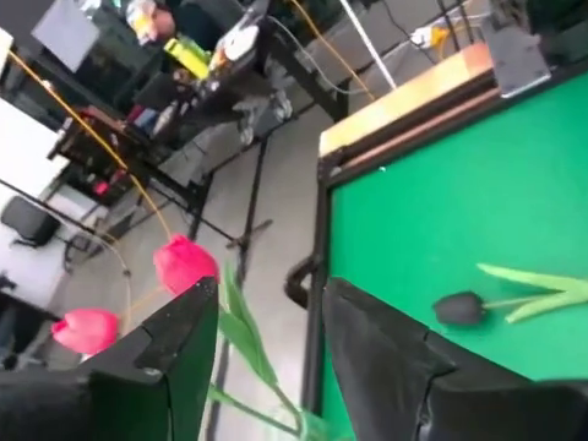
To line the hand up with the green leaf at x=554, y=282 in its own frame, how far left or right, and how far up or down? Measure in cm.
Right 28.4 centimetres / down 12.0 centimetres.
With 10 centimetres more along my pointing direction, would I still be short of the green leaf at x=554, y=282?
Yes.
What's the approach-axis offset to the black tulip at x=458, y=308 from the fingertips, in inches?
~10.2 inches.
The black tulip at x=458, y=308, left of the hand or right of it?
Right.
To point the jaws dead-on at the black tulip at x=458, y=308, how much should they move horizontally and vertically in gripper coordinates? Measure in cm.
Right 21.8 centimetres / down 16.6 centimetres.
